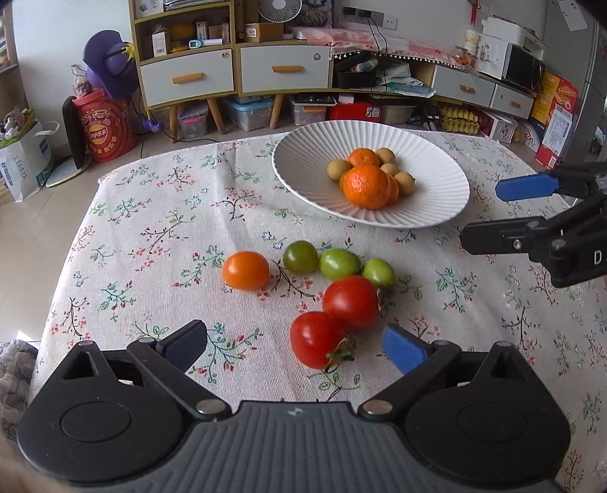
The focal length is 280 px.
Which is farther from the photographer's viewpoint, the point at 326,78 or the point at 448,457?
the point at 326,78

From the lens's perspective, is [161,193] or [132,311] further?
[161,193]

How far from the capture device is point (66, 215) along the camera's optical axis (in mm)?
801

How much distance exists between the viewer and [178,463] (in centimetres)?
3.8

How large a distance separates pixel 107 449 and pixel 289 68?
120.1 cm

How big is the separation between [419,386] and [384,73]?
1374 millimetres

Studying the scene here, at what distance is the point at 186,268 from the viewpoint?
23.2cm

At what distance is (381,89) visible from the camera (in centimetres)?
105.6

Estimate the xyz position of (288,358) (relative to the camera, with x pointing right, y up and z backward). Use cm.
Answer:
(-0.4, -6.7, -18.3)

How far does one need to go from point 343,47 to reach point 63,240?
1.28m

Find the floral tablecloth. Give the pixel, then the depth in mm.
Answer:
[159,228], 264 mm

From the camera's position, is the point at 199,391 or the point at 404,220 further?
the point at 404,220

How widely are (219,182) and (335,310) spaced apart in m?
0.20

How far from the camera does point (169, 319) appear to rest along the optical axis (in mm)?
199

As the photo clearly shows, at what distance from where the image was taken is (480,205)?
0.30 meters

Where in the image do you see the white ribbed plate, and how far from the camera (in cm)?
[303, 159], 29.5 cm

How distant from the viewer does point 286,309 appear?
8.20 inches

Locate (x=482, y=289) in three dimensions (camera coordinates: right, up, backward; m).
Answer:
(0.173, -0.027, -0.218)

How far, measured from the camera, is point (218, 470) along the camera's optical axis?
0.123 ft
